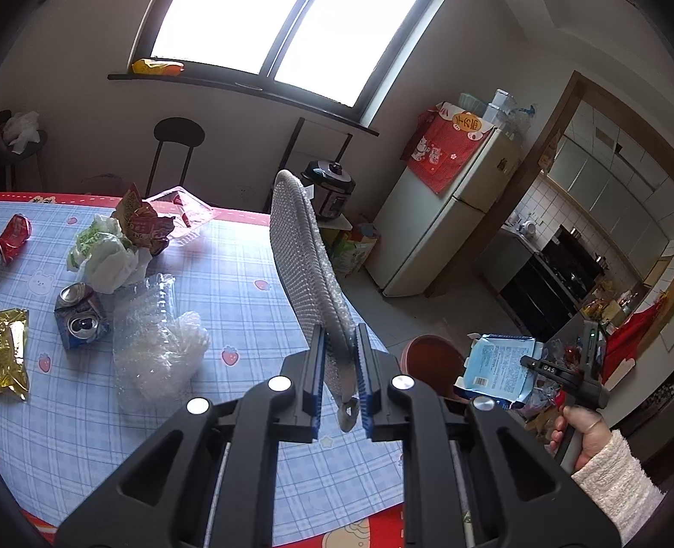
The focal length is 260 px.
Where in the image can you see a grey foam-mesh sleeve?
(304, 268)

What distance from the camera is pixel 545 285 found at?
2.356 m

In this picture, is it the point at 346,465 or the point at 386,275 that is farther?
the point at 386,275

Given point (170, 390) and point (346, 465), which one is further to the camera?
point (346, 465)

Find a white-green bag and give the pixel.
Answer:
(106,259)

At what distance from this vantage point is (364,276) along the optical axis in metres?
1.936

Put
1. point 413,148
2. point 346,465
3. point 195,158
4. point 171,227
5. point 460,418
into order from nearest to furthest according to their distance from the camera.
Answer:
point 460,418 → point 346,465 → point 171,227 → point 195,158 → point 413,148

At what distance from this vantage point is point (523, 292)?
2585 mm

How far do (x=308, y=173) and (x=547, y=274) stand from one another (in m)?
2.834

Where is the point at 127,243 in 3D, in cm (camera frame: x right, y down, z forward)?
(-31.7, -4.4, 30.3)

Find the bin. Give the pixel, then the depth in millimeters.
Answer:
(432, 358), 631 millimeters

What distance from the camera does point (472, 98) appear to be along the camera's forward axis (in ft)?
3.948

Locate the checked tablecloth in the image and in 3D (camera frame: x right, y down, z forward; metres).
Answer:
(243, 268), at (-0.173, -0.010, 0.470)

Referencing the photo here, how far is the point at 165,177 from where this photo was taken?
1.074 metres

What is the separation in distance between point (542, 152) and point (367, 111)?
4.239 ft

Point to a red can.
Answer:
(12, 241)

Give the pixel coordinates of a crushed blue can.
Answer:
[81,321]

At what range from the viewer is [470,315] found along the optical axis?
89.45 inches

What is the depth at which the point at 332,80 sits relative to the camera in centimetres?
126.3

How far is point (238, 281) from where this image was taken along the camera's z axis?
17.44 inches

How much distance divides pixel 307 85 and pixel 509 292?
3046 millimetres

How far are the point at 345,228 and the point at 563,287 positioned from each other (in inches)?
104.11

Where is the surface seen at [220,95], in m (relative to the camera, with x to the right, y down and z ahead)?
(-0.544, -0.820, 0.929)
